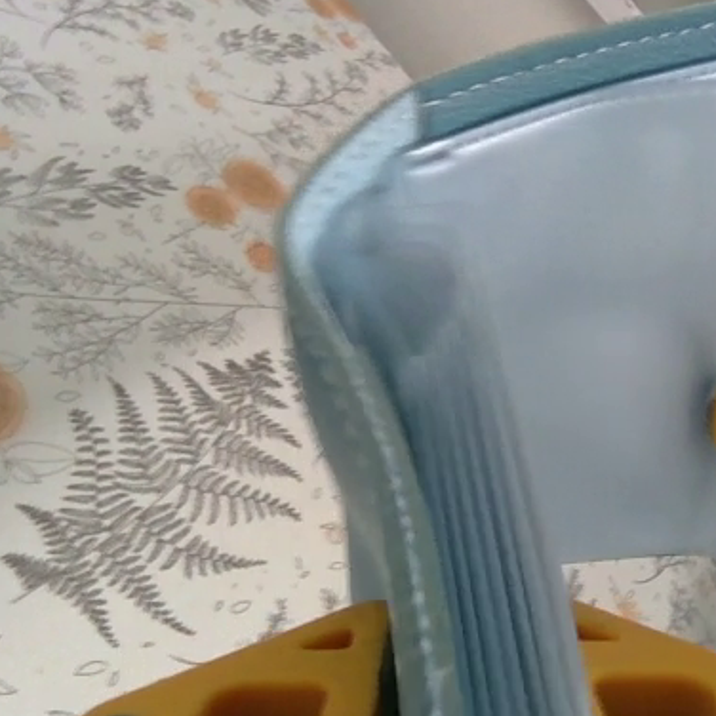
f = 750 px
Operator: What is the depth value of the card holder near 608,280?
Robot: around 114 millimetres
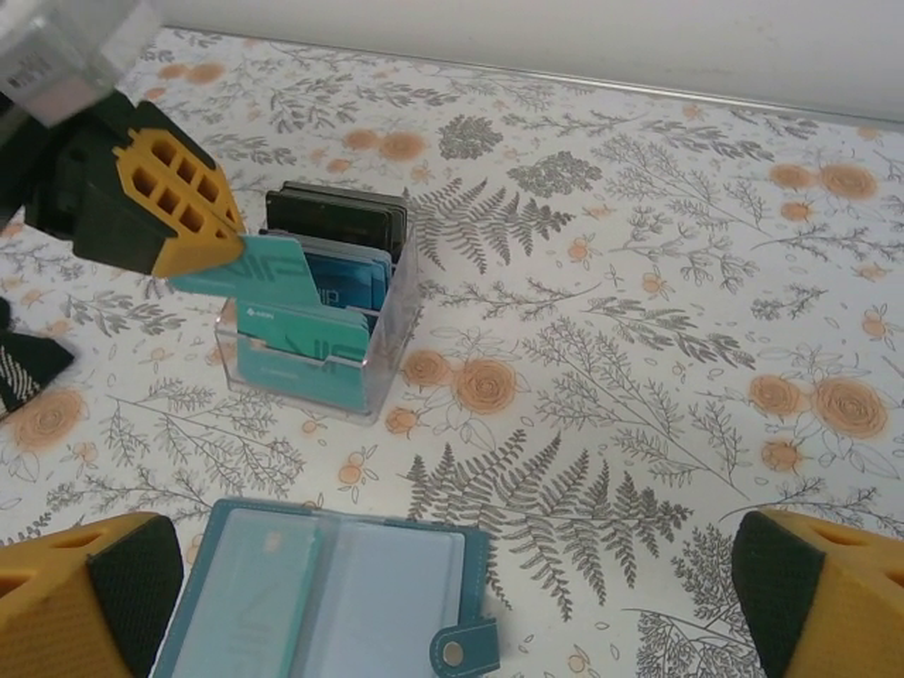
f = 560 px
Operator: What is the depth value of the teal card near 269,269?
Robot: around 284 millimetres
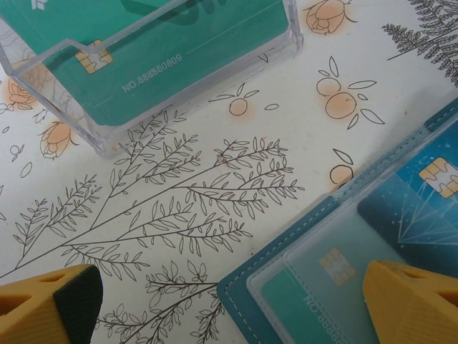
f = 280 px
Operator: What is the depth value of the teal card near 301,302?
Robot: around 98 millimetres
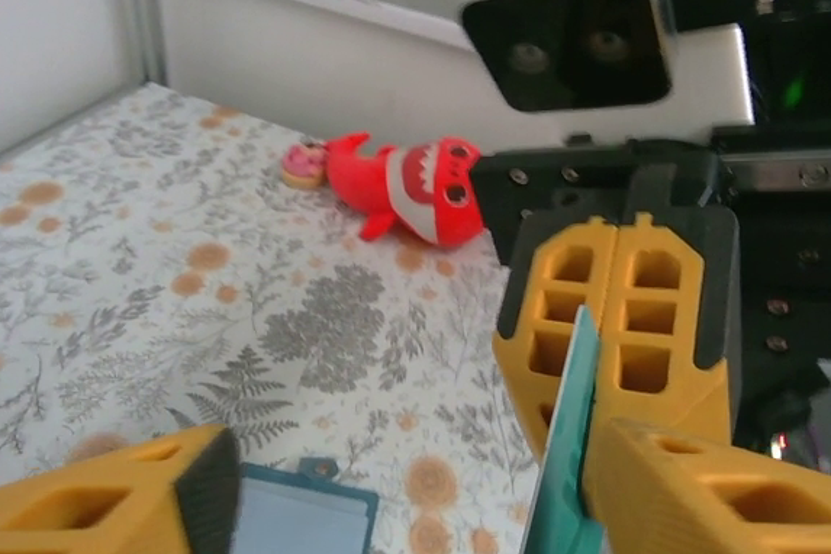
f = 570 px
Operator: What is the depth value of the teal card near 570,470?
Robot: around 110 millimetres
